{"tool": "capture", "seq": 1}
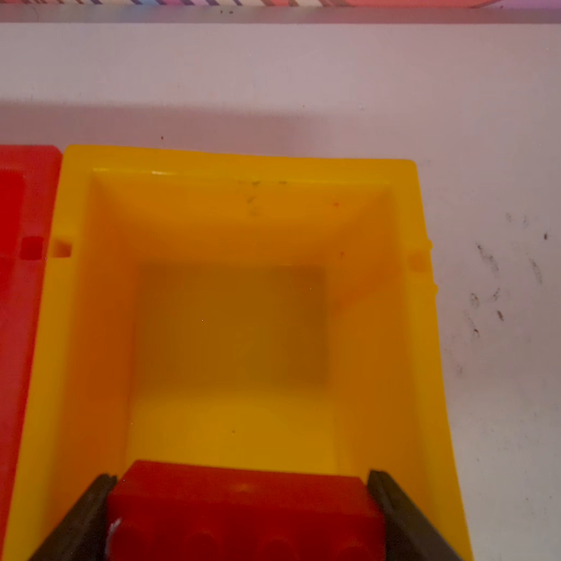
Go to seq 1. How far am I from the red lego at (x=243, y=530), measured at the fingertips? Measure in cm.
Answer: 2.0 cm
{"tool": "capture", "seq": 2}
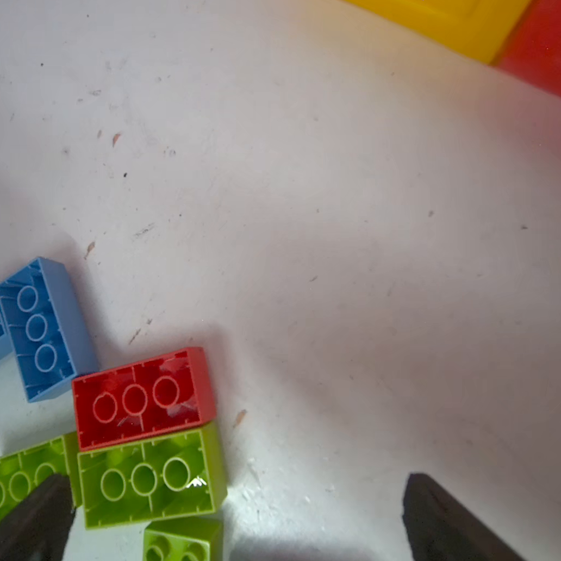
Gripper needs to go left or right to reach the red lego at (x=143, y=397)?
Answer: left
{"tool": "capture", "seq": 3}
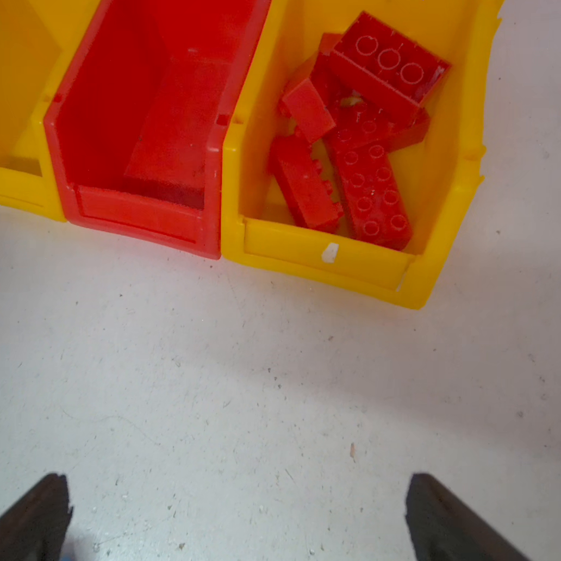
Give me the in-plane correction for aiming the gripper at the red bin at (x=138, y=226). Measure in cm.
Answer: left 6.1 cm, up 1.0 cm
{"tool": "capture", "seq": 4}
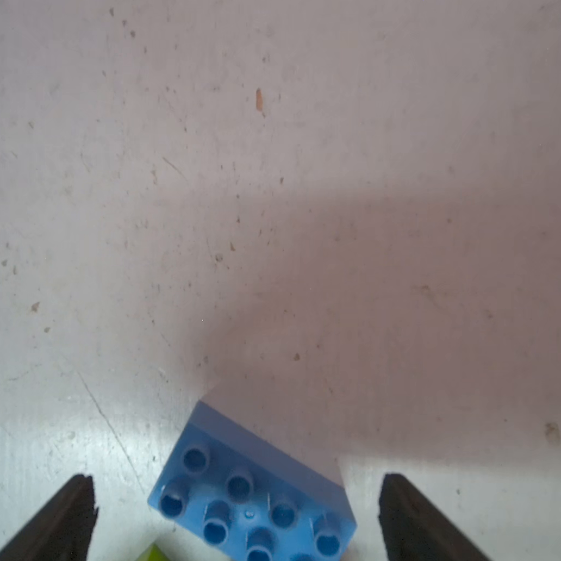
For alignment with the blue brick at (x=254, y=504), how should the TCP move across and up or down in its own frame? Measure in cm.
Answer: right 0.8 cm, down 2.8 cm
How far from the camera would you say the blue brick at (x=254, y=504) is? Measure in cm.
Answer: 12.1 cm
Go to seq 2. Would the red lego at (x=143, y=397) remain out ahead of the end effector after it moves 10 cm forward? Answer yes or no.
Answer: no
